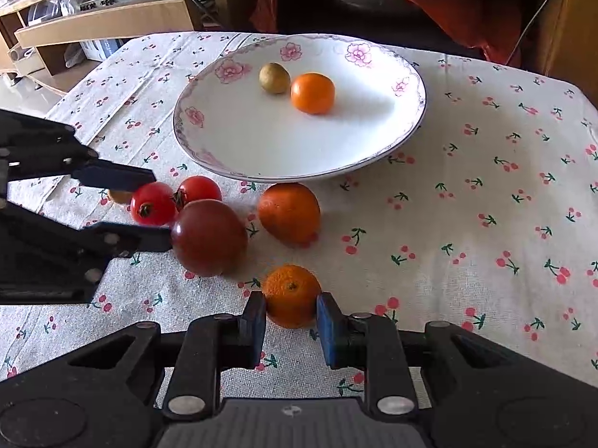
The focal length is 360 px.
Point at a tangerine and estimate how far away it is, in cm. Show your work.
Pixel: (288, 208)
Edges: (257, 213), (320, 213)
Apparent span = 320 - 257 = 63 px
Real span ~ 3.4 cm
Distance = focal length * real span / apparent span = 360 * 3.4 / 63 = 19.4 cm
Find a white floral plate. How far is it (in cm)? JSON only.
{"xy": [237, 130], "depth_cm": 26.0}
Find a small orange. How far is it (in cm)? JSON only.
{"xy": [312, 93], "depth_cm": 24.7}
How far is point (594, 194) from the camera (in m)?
0.185
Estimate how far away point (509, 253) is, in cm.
17.7
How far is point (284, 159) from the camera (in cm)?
23.7
